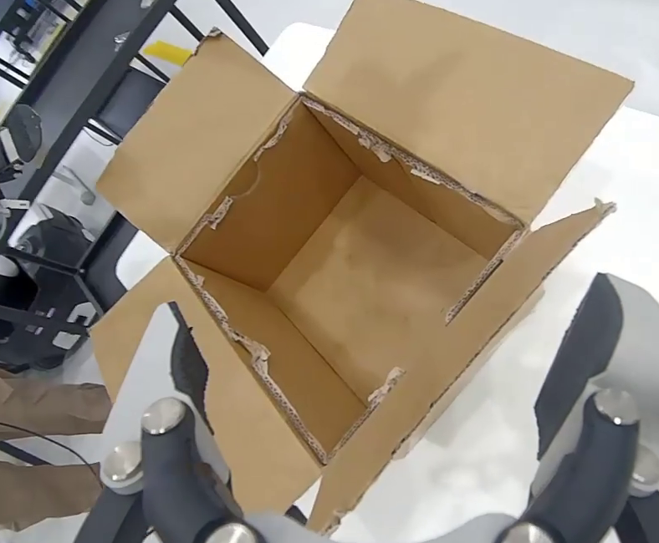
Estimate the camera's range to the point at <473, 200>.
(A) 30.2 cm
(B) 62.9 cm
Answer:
A
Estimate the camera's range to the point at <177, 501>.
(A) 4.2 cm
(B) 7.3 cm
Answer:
B
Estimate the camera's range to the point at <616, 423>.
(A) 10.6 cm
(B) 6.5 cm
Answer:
B
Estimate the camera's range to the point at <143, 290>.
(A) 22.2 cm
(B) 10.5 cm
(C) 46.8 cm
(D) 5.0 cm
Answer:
C
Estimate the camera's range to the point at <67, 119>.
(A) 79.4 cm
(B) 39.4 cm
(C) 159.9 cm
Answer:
A
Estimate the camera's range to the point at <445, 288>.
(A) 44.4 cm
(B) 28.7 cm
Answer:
A
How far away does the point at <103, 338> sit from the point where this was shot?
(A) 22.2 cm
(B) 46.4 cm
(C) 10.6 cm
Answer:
B
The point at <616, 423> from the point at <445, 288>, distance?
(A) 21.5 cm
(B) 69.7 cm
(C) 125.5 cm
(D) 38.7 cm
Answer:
D
